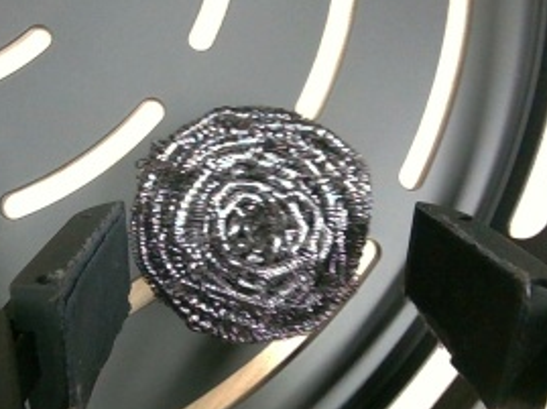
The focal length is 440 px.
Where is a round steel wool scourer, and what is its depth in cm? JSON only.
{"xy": [253, 208], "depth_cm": 9.9}
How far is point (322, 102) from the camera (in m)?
0.144
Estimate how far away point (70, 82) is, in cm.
13.7
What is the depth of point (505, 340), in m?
0.070
